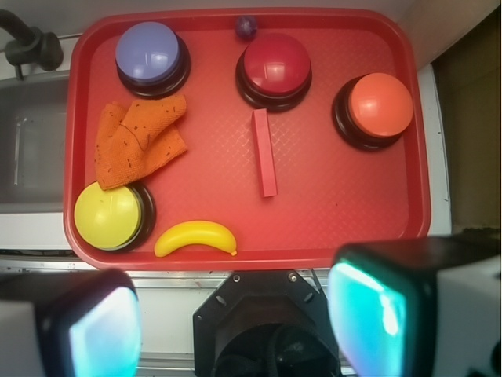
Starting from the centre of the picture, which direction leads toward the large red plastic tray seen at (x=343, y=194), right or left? right
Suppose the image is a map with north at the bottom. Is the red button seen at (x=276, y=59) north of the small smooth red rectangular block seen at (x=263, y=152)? no
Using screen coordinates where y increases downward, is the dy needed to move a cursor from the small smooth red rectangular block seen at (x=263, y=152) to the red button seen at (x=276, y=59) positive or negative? negative
